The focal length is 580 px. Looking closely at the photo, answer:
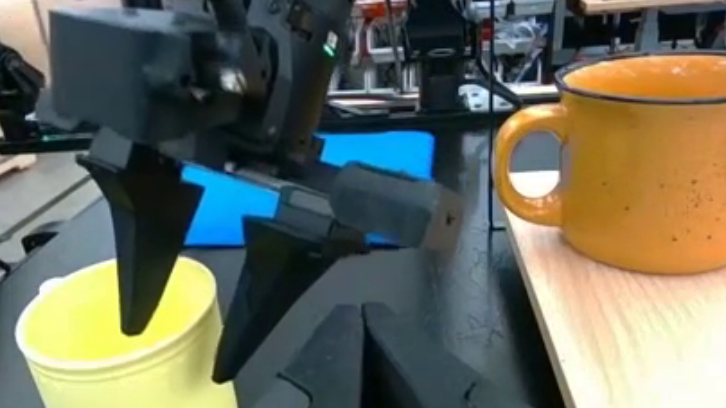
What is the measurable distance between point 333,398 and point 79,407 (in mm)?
189

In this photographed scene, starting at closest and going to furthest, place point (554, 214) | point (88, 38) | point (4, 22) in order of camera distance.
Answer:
point (88, 38), point (554, 214), point (4, 22)

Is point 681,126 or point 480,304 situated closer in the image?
point 681,126

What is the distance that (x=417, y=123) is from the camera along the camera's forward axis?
726 millimetres

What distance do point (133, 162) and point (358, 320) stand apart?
0.163 m

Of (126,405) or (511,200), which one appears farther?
(511,200)

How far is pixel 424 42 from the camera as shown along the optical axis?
697mm

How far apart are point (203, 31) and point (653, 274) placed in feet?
0.866

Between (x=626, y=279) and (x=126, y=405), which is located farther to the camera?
(x=626, y=279)

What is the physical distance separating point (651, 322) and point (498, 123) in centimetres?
44.6

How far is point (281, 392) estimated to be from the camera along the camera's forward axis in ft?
0.225

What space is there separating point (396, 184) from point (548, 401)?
0.178 meters

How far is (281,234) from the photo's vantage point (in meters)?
0.202

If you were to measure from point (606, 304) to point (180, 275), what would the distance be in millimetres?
209

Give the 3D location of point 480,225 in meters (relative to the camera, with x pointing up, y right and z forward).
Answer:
(-0.018, 0.092, 0.478)

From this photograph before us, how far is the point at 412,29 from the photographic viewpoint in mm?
686

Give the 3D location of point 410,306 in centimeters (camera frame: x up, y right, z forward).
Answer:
(-6.7, 3.0, 38.0)

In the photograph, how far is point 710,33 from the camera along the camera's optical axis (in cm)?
343.6

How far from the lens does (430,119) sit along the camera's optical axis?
0.721 meters

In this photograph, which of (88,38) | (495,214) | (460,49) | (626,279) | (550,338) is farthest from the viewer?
(460,49)

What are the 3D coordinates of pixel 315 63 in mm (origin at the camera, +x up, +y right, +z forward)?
(53, -19, 221)

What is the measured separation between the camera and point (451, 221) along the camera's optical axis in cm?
20.5

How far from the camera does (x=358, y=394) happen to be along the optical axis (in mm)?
70
